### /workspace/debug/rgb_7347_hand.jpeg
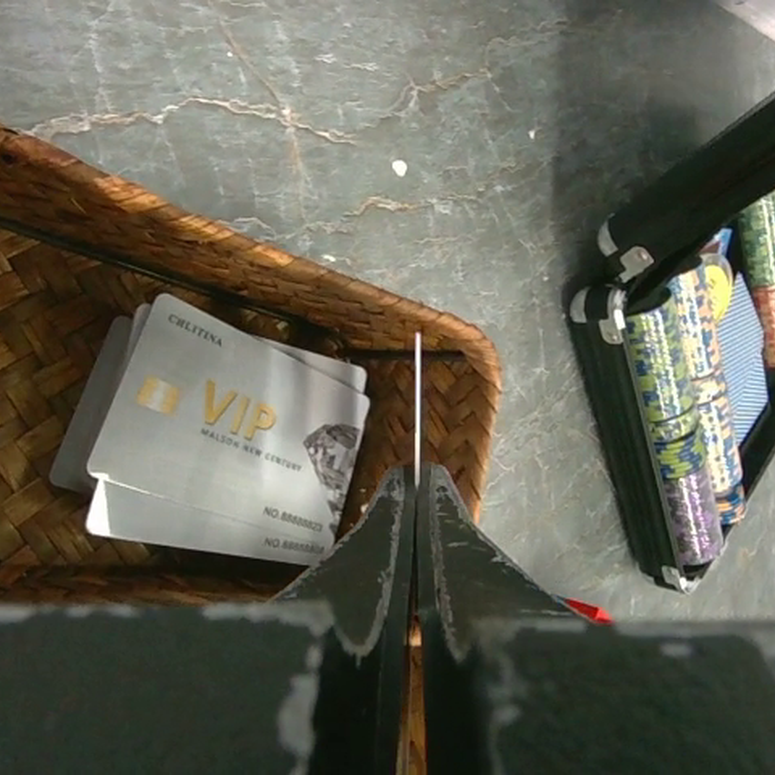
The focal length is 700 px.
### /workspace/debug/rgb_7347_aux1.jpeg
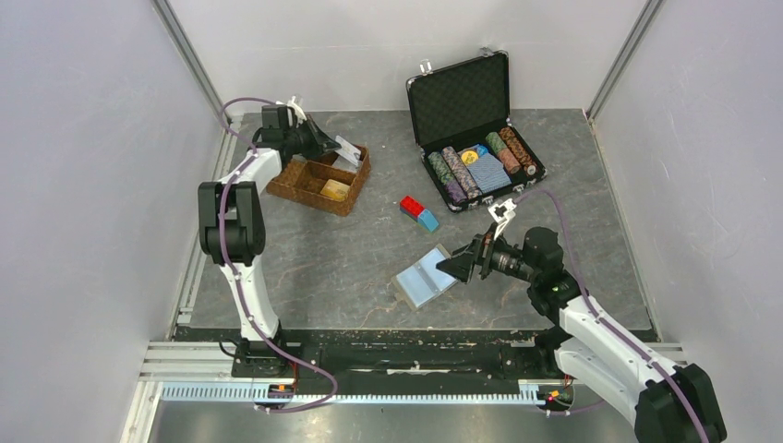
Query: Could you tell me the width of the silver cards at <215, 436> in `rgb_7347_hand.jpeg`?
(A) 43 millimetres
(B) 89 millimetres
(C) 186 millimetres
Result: B
